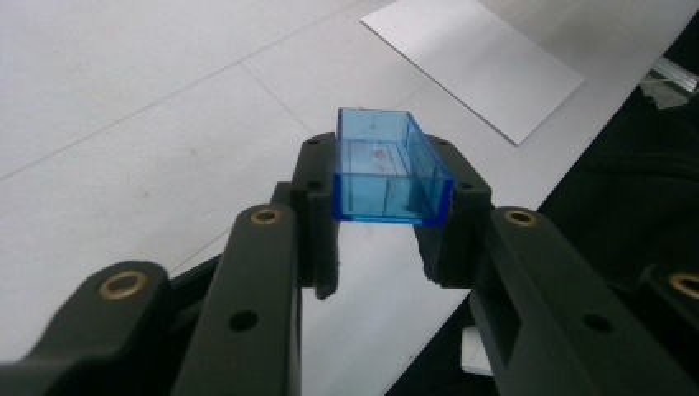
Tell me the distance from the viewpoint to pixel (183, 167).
Approximately 0.193 m
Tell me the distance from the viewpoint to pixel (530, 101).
Approximately 0.258 m
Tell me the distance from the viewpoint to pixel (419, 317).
Approximately 0.175 m
